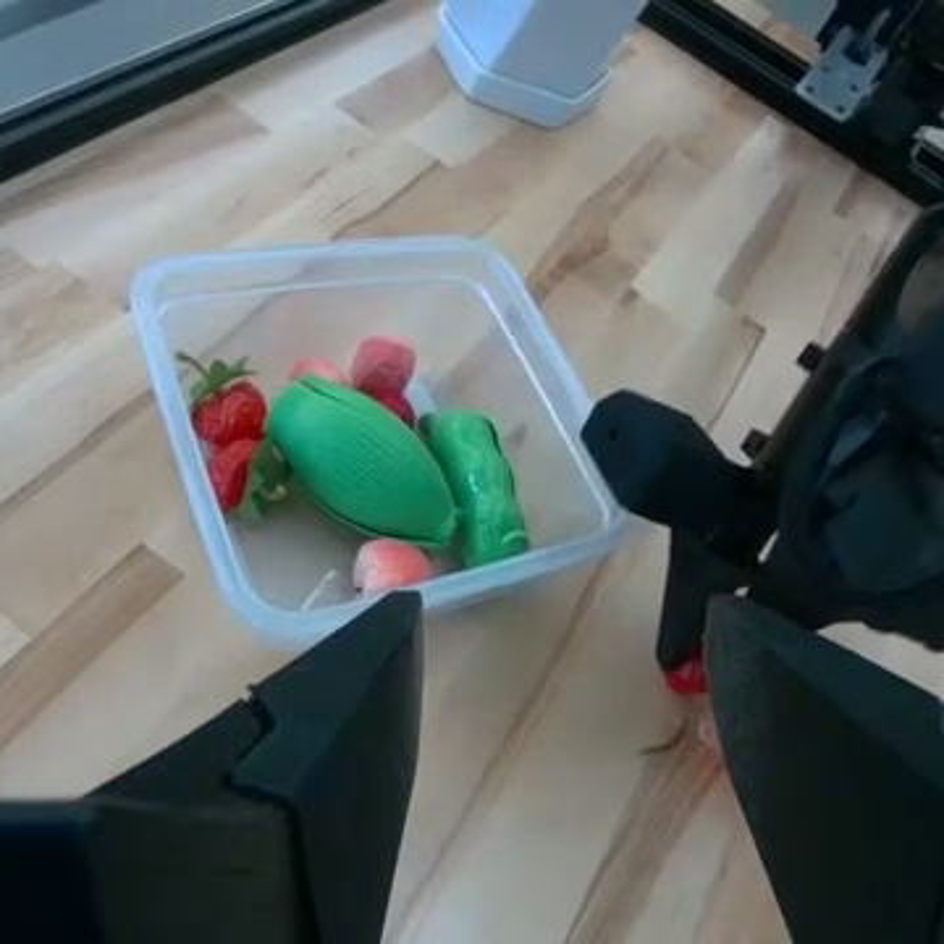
Query: What's the distance from the claw tips to the red strawberry @ (229, 405)?
(a) 0.117 m
(b) 0.282 m
(c) 0.181 m
Result: b
